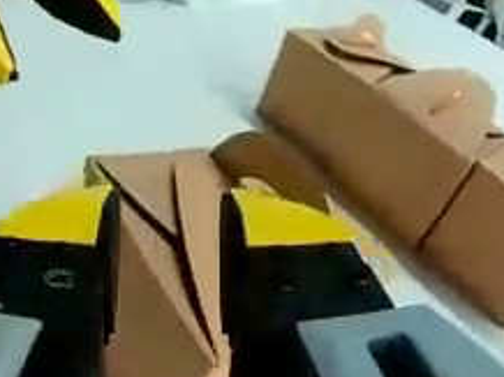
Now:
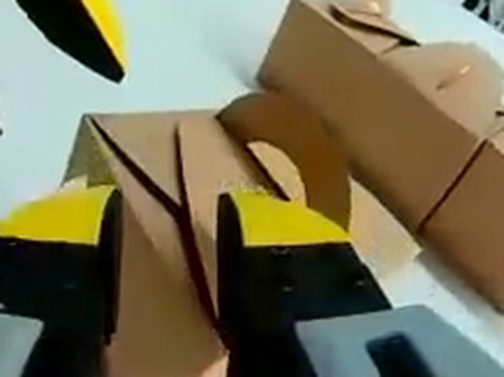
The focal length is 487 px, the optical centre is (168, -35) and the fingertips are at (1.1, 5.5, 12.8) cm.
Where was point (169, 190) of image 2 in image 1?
[166, 222]
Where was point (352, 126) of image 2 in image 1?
[346, 153]
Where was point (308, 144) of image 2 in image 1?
[297, 182]
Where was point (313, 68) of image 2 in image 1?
[309, 99]
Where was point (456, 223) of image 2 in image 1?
[452, 240]
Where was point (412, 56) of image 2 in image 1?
[405, 84]
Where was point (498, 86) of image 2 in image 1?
[489, 108]
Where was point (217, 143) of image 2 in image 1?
[210, 179]
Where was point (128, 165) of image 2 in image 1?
[128, 200]
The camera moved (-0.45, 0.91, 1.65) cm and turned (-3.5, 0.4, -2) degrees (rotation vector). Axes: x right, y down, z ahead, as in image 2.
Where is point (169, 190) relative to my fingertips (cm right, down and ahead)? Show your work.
Same point in image 1: (166, 222)
Lens distortion: significant, but it mostly cancels in the depth
Without the rotation = (166, 222) rotated by (3.5, -0.4, 2) degrees = (155, 185)
Shift in x = 155 - 169 = -14 px
Pixels from centre = 155 - 168 = -13 px
Depth = (focal length * move right - pixels from centre * move ahead) / shift = (487 * (-0.45) - (-13) * 1.65) / (-14) = (-219.15 - (-21.45)) / (-14) = -197.7 / (-14) = 14.1 cm
Right of the camera ≈ 0.0 cm
Down from the camera ≈ 7.1 cm
From the fingertips = (right, down, depth) - fingertips = (0.0, 7.1, 14.1) - (1.1, 5.5, 12.8) = (-1.1, 1.6, 1.3) cm
Would the fingertips close on that exact spot? maybe
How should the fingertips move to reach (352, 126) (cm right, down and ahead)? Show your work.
Same point in image 1: (346, 153)
Lens distortion: too large to triangulate
Estimated depth ≈ 31.7 cm
Right of the camera ≈ 13.2 cm
Down from the camera ≈ 11.5 cm
From the fingertips = (right, down, depth) - fingertips = (13.2, 11.5, 31.7) - (1.1, 5.5, 12.8) = (12.1, 6.0, 18.9) cm
Would the fingertips close on that exact spot? no
